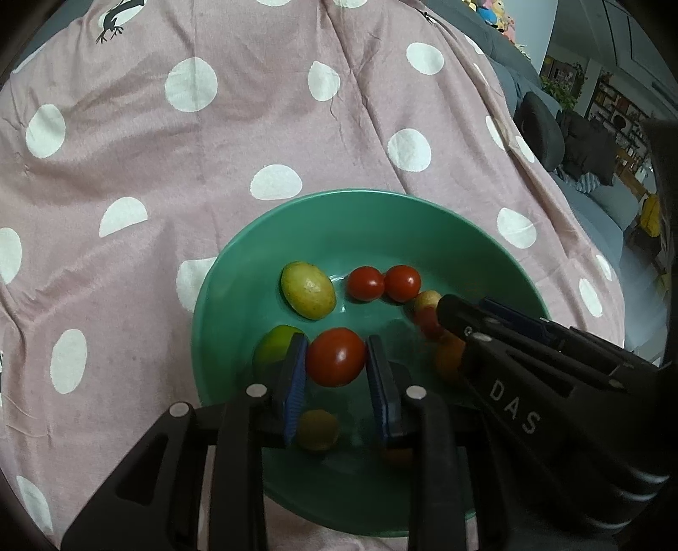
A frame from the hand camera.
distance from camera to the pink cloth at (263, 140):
0.305 m
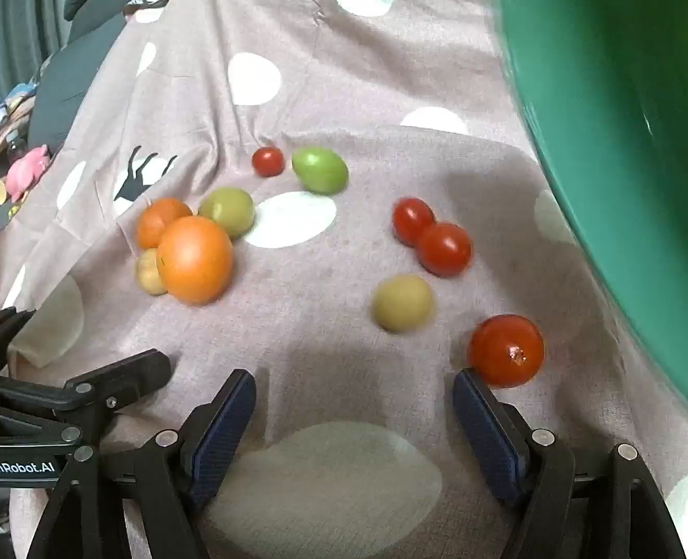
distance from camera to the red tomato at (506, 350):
0.100 m
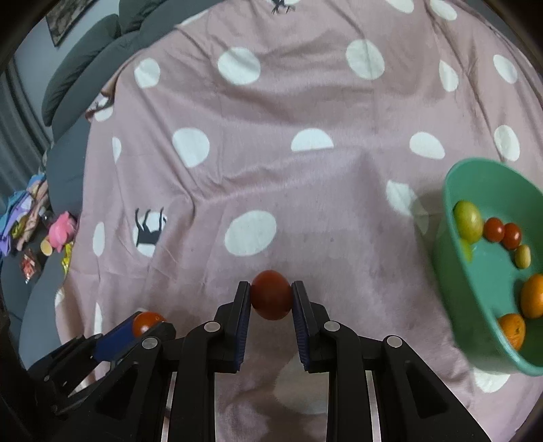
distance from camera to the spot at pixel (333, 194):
0.243 m
